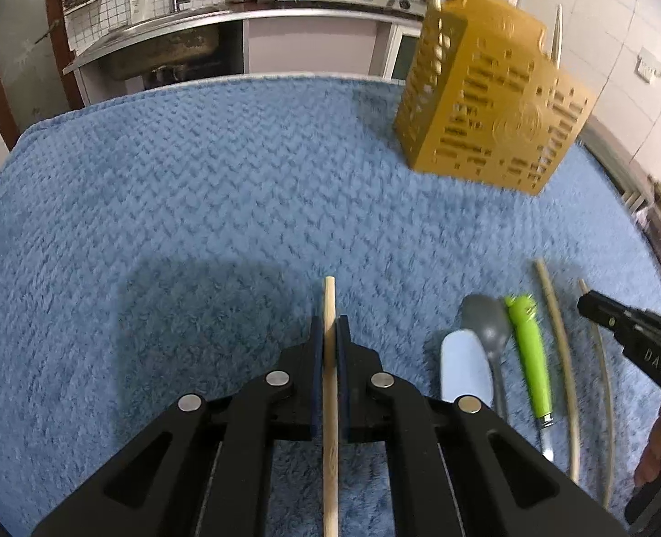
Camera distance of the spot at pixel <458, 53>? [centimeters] 12.2 centimeters
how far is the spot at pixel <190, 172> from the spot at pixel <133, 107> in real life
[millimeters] 179 millimeters
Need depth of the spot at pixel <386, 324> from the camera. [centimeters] 14.3 centimeters
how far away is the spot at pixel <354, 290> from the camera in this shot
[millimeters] 150 millimeters
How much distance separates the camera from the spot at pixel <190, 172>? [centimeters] 17.9 centimeters
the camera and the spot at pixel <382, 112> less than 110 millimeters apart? no
